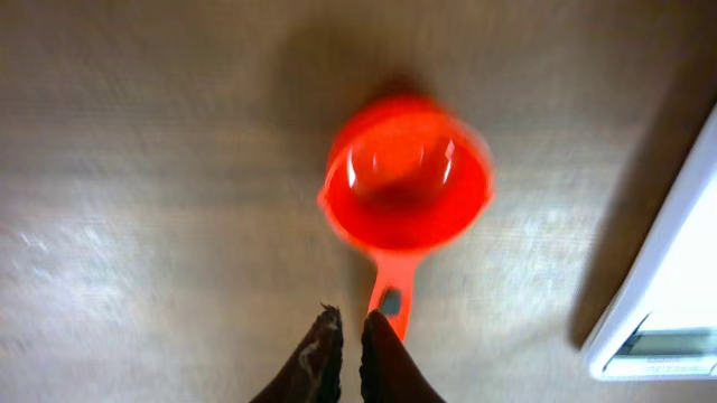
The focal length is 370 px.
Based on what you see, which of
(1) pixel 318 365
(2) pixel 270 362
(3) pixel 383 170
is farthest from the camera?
(2) pixel 270 362

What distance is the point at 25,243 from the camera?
16.6 centimetres

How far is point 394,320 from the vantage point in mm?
182

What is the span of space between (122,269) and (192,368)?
0.240 ft

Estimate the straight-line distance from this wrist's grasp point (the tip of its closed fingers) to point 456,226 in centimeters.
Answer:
7.0

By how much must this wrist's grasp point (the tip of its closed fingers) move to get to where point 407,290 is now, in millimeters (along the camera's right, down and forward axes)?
(25, 10, 85)

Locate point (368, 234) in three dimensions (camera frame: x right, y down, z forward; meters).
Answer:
(0.004, 0.014, 0.153)

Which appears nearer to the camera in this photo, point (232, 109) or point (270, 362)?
point (232, 109)

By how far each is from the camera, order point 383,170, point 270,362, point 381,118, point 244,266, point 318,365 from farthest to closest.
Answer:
point 270,362, point 244,266, point 383,170, point 381,118, point 318,365

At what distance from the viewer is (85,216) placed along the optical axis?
0.16 meters

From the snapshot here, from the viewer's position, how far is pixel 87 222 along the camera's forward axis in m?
0.16

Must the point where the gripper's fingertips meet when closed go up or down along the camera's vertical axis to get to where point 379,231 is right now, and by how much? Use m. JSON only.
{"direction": "up", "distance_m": 0.021}

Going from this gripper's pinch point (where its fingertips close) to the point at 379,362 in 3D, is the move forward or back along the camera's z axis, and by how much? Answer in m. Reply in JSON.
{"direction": "back", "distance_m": 0.029}

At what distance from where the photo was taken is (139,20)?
13.0 cm

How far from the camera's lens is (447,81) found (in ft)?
0.48

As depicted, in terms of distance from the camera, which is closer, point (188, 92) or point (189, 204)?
point (188, 92)

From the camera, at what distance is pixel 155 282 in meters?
0.18

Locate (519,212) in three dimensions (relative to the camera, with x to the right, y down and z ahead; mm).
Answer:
(76, 5, 174)

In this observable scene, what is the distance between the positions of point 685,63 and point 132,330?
28.7 cm

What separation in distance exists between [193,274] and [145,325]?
0.04m

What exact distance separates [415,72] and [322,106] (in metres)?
0.04

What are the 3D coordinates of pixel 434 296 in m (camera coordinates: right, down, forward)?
(0.040, 0.050, 0.193)

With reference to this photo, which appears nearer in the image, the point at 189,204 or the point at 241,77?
the point at 241,77

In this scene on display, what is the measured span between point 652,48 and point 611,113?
0.03 meters

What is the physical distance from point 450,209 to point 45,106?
0.17 m

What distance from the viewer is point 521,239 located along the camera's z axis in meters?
0.18

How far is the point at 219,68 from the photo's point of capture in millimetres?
138
